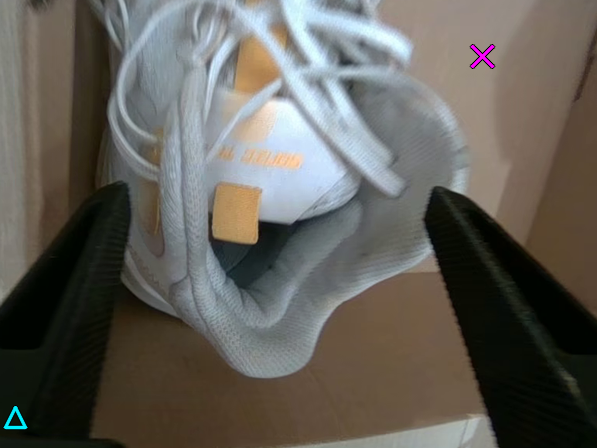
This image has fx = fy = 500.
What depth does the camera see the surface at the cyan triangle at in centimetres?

6.1 cm, roughly.

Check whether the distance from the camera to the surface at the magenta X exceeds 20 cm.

Yes

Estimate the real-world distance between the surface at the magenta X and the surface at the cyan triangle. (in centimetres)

I'd say 28.8 cm.

